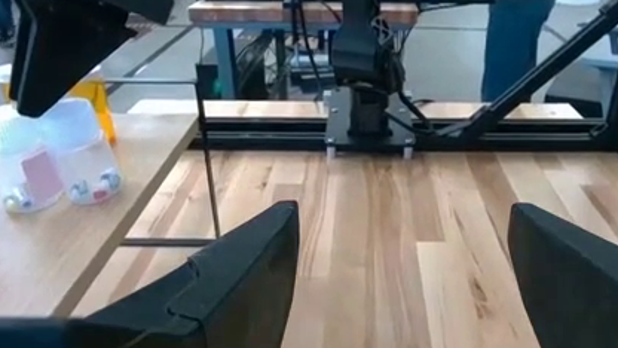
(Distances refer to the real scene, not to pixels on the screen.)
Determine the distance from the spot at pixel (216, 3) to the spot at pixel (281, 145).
114.9 cm

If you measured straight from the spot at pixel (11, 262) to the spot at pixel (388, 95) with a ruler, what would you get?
48.2 cm

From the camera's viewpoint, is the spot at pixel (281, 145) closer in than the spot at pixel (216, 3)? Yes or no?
yes

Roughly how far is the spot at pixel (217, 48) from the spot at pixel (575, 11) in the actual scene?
395.7 cm

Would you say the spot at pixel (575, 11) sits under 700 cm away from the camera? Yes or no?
yes

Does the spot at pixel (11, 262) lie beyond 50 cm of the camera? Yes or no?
no

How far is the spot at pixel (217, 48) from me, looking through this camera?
171.2 cm

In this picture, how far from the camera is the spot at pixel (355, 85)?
64.8 cm

